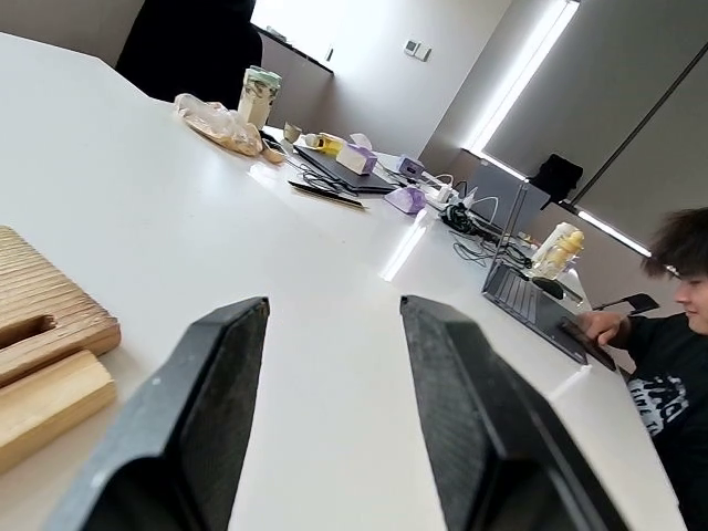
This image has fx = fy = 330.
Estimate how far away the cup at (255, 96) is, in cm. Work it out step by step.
True size ≈ 7.4 cm
Endpoints: (242, 91), (272, 103)
Apparent size = √((272 − 242)² + (103 − 91)²) = 32 px
Distance from the camera = focal length × true size / apparent size = 330 × 7.4 / 32 = 76.3 cm
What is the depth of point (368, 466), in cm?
26.1
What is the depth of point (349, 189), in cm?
85.6
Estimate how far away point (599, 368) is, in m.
0.660
